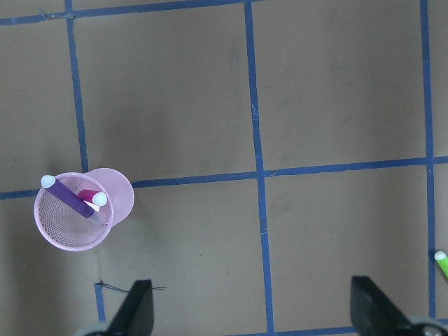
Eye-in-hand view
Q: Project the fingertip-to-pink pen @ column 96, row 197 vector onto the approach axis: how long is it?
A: The pink pen @ column 96, row 197: 7.7 inches.
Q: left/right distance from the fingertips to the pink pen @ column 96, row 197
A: My estimate is 6.0 inches left.
